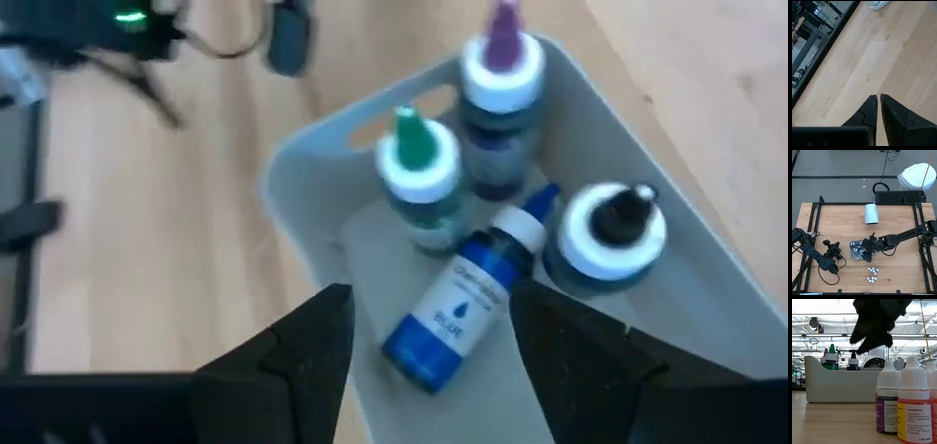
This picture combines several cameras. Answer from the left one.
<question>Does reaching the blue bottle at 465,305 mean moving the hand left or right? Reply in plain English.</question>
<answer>Right.</answer>
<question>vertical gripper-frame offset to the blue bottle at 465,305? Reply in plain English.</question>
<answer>Jog 39 mm down.</answer>
